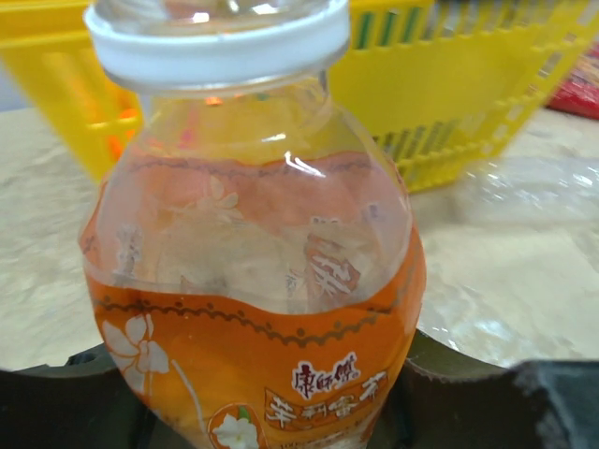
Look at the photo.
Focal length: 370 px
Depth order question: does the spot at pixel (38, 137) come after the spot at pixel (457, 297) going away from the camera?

yes

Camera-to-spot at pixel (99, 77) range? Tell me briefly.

0.174 m or so.

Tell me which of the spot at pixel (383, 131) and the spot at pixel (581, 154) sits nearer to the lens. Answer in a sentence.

The spot at pixel (383, 131) is the nearer one.

